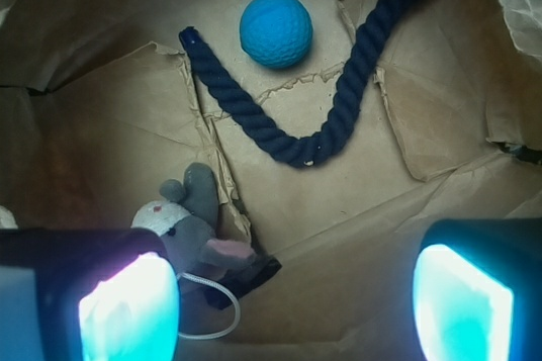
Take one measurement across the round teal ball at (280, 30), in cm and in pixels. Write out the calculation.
Actual span ~ 3.9 cm
Edges: (240, 30), (311, 30)
Span in pixels = 311 - 240 = 71 px
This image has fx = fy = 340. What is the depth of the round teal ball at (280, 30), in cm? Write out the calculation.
Distance from the camera = focal length * actual span / span in pixels = 340 * 3.9 / 71 = 18.7 cm
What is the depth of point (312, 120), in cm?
20.9
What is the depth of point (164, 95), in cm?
20.5
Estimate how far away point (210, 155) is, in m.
0.205
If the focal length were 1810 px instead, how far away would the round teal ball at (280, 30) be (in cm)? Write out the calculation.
Distance from the camera = focal length * actual span / span in pixels = 1810 * 3.9 / 71 = 99.4 cm
